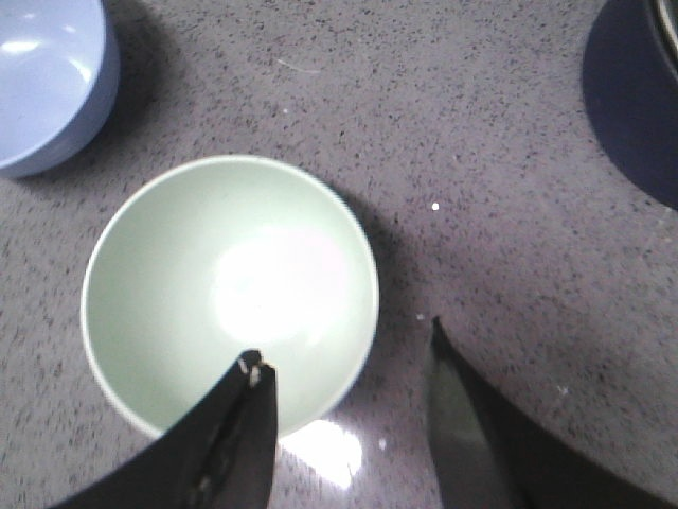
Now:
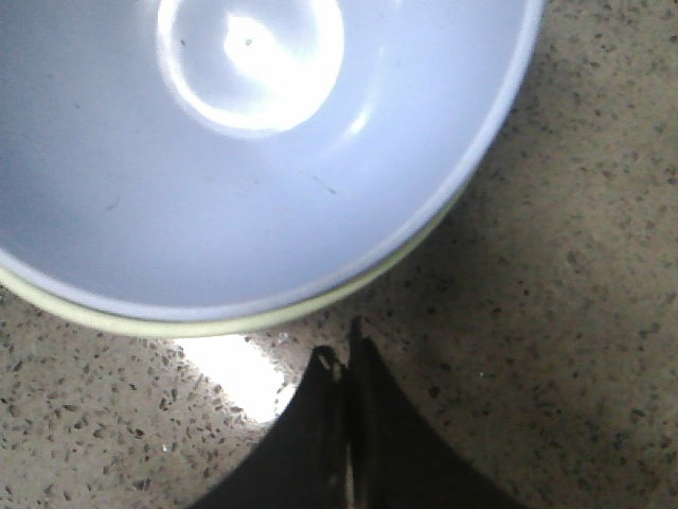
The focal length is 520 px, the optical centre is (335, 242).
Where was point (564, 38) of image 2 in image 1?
[428, 224]
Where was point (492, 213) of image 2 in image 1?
[400, 338]
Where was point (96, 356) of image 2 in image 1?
hidden
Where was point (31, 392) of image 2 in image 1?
hidden
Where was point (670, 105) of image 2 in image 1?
[494, 257]
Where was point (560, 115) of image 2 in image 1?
[432, 272]
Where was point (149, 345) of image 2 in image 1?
hidden
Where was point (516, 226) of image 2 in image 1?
[415, 344]
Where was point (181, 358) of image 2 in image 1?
hidden
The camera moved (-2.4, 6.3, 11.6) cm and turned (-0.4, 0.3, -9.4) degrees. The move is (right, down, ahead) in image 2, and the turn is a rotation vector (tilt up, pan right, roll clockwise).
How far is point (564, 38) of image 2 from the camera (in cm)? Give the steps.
Match in image 1: (428, 224)
Lens distortion: small
Corrected for the turn = (428, 224) rotated by (0.4, -0.3, 9.4) degrees = (427, 236)
Parallax in y = 236 - 38 = 198 px
Pixels from centre = 236 - 242 = -6 px
Depth = (focal length * move down - pixels from centre * move ahead) / parallax = (520 * 6.3 - (-6) * 11.6) / 198 = (3276 - (-69.6)) / 198 = 3345.6 / 198 = 16.9 cm
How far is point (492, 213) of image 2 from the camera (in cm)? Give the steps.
Match in image 1: (400, 338)
Lens distortion: small
Corrected for the turn = (400, 338) rotated by (0.4, -0.3, 9.4) degrees = (381, 343)
Parallax in y = 343 - 213 = 130 px
Pixels from centre = 343 - 242 = 101 px
Depth = (focal length * move down - pixels from centre * move ahead) / parallax = (520 * 6.3 - 101 * 11.6) / 130 = (3276 - 1171.6) / 130 = 2104.4 / 130 = 16.2 cm
